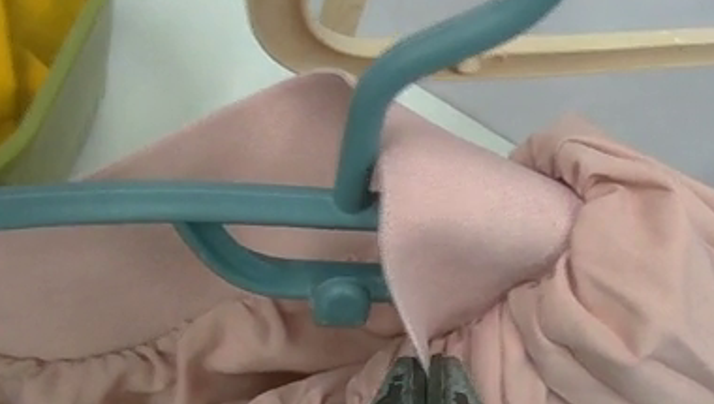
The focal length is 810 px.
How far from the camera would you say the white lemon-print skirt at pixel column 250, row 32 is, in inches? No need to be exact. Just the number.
White lemon-print skirt not found.
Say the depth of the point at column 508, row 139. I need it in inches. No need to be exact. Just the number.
29
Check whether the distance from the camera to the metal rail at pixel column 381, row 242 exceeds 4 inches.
No metal rail in this image.
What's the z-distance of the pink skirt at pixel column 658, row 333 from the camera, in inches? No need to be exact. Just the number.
6
